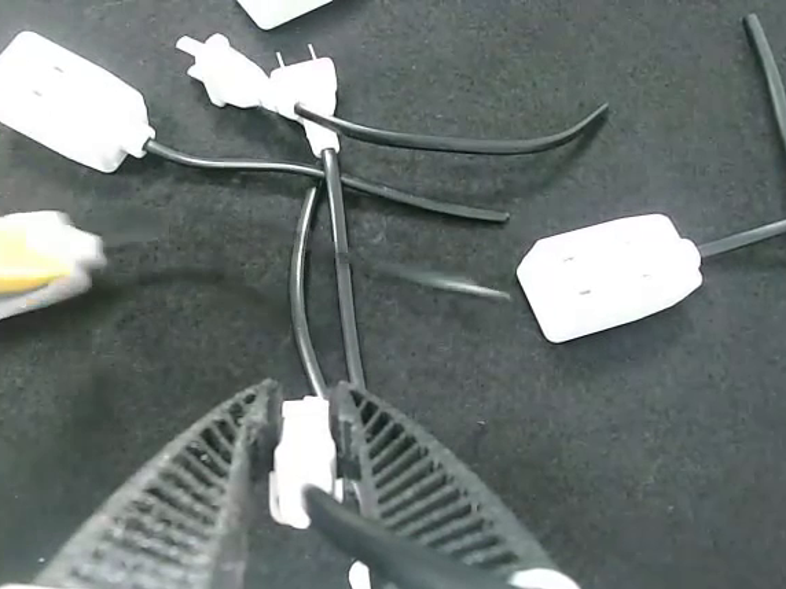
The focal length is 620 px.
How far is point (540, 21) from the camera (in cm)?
24.9
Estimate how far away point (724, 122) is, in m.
0.230
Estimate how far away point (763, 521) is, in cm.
18.1
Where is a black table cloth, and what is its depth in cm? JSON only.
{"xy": [632, 466], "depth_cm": 18.7}
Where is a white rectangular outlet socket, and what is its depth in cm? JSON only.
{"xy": [612, 275], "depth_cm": 19.0}
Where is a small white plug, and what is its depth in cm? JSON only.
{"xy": [302, 460], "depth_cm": 11.8}
